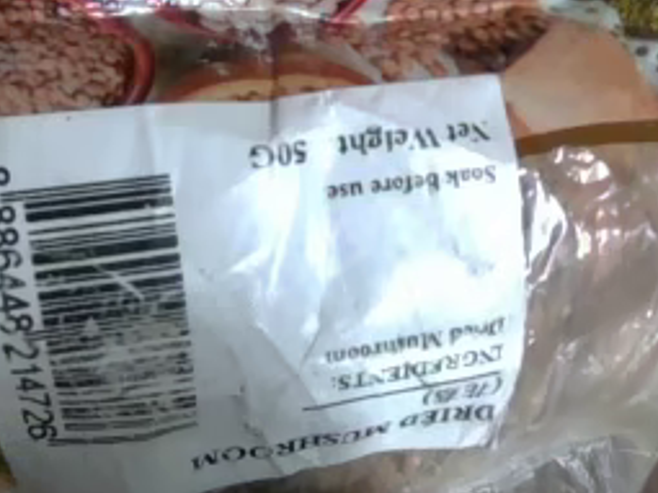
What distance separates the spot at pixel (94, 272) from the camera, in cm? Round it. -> That's 9 cm.
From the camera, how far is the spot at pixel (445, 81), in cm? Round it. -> Roughly 10 cm.
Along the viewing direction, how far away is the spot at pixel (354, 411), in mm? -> Looks like 98 mm.
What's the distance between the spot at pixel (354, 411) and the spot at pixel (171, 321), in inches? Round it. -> Roughly 1 in.
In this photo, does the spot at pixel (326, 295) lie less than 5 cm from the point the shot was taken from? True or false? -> False.
